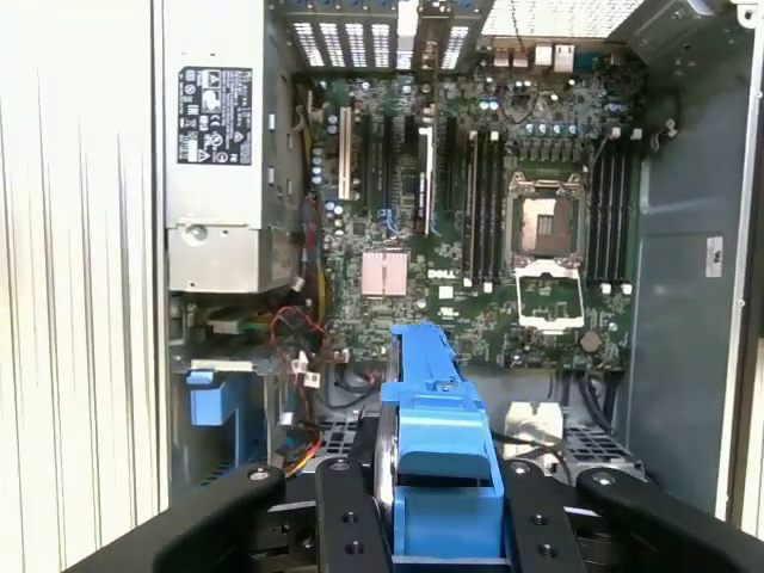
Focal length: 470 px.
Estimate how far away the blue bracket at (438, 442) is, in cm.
9.7
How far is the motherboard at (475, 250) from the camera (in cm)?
45.7
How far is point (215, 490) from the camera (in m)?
0.093
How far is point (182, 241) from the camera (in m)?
0.317
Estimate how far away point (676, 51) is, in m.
0.372
